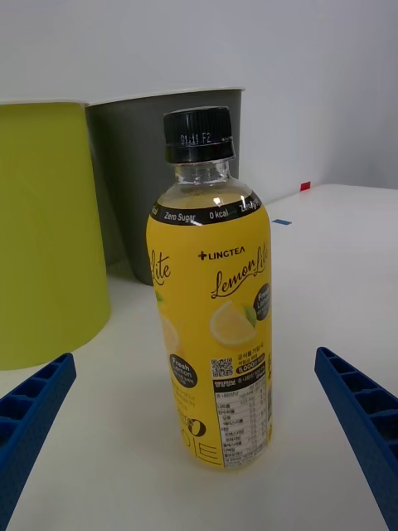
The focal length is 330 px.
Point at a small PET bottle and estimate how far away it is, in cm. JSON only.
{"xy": [213, 306], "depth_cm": 15.1}
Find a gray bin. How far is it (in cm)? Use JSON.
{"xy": [138, 177], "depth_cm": 36.6}
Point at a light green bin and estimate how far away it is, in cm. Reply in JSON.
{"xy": [45, 233], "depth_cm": 27.6}
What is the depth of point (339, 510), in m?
0.175
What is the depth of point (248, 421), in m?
0.187
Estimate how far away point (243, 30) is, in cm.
58.0
